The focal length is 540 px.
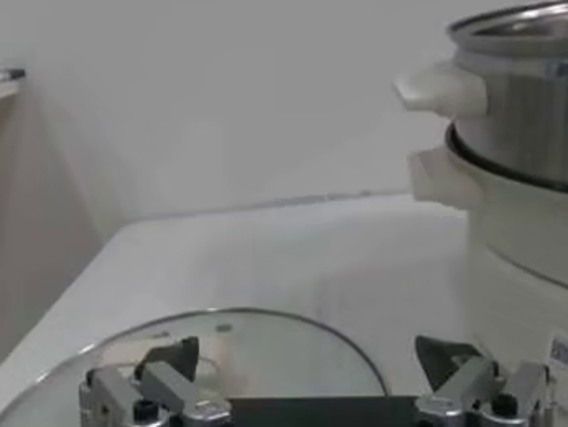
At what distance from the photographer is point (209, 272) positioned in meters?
0.567

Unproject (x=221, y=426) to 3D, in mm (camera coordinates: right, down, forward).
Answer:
(-18, 60, 152)

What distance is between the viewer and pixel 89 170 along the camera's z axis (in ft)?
2.372

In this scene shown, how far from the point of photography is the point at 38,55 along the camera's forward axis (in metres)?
0.675

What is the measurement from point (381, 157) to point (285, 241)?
0.174 m

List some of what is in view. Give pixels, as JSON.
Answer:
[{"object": "glass lid", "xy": [43, 412]}]

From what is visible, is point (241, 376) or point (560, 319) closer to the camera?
point (560, 319)

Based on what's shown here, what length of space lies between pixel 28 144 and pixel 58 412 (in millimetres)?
442

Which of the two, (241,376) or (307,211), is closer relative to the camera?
(241,376)

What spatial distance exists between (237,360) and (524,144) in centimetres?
25.5

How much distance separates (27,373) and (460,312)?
0.360 meters

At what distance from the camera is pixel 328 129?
0.678 m

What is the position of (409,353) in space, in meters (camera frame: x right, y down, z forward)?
(0.093, 0.104, 0.400)

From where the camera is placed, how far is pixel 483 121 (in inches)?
12.13

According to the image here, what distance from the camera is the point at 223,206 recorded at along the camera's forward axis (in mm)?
727

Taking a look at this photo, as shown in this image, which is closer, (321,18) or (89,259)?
(321,18)

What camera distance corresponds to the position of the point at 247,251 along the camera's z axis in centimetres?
60.1

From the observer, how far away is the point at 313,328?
438mm
